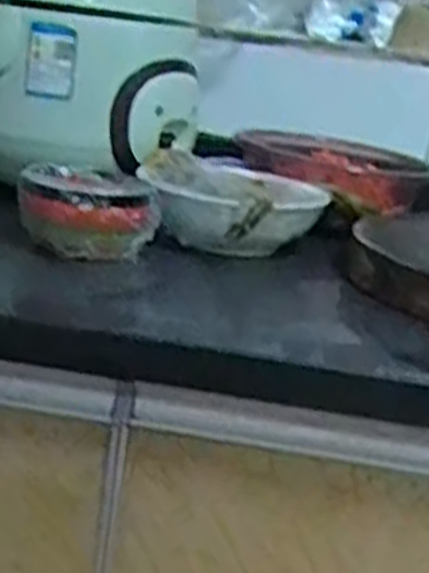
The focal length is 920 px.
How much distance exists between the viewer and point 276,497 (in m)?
0.67

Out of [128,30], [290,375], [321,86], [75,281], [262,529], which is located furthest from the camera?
[321,86]

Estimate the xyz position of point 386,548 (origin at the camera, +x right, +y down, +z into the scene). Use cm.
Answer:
(12.7, 19.3, 67.2)

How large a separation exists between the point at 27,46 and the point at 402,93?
1.507 ft

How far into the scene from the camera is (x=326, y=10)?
1085 millimetres

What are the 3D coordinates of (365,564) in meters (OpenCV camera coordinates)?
(0.112, 0.207, 0.676)

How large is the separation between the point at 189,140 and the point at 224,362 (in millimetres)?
397

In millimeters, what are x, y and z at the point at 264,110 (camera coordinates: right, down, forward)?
(57, -204, 1104)

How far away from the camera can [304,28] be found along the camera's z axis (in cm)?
111.7

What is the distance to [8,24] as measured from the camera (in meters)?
0.86

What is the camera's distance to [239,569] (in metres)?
0.69

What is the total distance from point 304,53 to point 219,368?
22.96 inches

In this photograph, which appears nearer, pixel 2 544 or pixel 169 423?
pixel 169 423

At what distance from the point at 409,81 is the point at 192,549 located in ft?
2.12

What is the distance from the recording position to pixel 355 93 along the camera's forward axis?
3.638 ft

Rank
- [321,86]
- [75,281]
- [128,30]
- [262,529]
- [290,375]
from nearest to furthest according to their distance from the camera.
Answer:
[290,375]
[262,529]
[75,281]
[128,30]
[321,86]

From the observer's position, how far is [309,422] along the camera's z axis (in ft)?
2.08

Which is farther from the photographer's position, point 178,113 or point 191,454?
point 178,113

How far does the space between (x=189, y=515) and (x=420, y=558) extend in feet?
0.56

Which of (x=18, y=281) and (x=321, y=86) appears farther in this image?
(x=321, y=86)

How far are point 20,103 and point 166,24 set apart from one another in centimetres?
16.4

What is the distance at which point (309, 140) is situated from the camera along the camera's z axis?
41.36 inches

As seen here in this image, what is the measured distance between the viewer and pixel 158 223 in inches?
31.03
